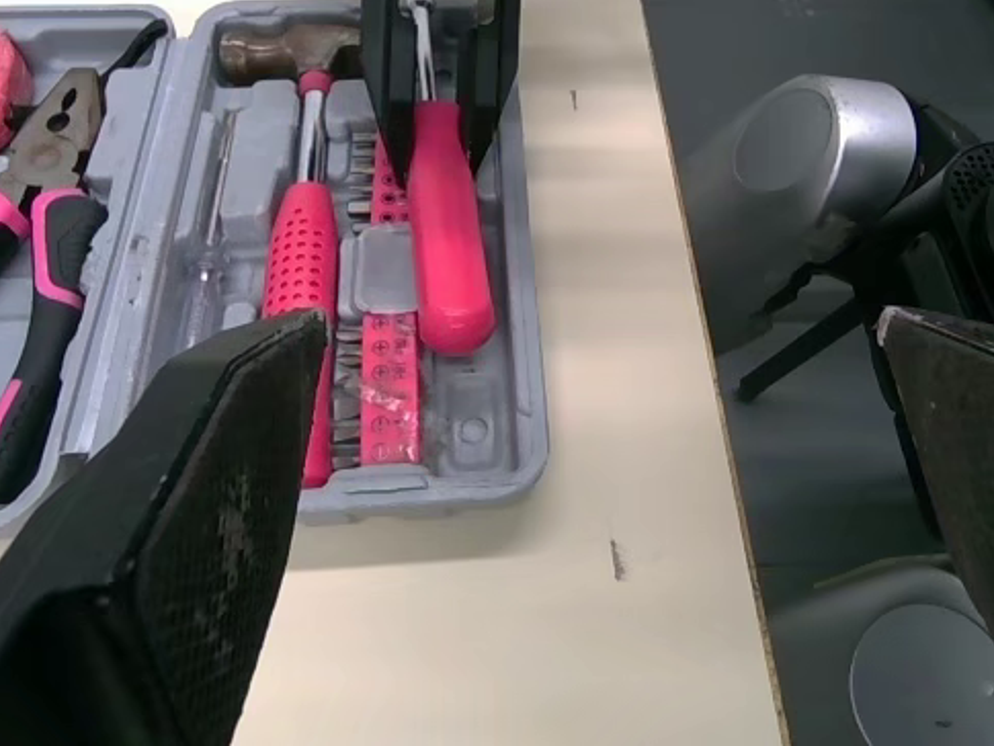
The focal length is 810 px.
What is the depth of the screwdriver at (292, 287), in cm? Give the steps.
True size: about 2.0 cm
Endpoints: (265, 287), (335, 287)
Apparent size = 335 - 265 = 70 px
Distance = focal length * true size / apparent size = 810 * 2.0 / 70 = 23.1 cm
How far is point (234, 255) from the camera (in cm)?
25.7
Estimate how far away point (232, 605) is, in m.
0.07
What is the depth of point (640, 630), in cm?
20.8
